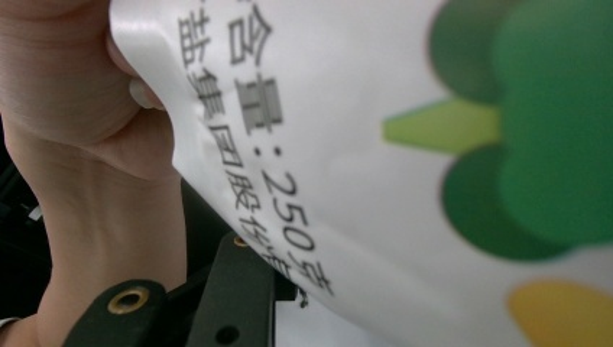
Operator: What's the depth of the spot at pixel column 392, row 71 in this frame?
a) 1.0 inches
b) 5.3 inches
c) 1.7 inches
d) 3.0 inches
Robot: c
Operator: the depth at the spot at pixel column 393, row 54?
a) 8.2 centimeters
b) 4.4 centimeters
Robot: b
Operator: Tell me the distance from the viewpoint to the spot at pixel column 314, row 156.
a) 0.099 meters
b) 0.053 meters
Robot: b
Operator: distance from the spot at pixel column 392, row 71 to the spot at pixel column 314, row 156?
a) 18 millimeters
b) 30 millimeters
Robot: a
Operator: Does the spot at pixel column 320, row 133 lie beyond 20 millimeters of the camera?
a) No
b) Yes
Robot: b
